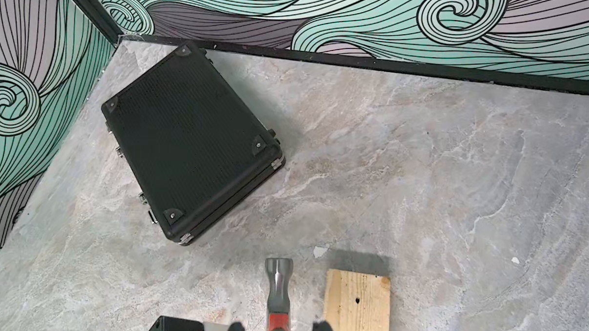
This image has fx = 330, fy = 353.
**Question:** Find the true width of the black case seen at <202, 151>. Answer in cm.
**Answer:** 20.4 cm

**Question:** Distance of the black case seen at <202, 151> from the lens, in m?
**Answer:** 0.521 m

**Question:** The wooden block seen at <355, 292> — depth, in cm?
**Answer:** 40.5 cm

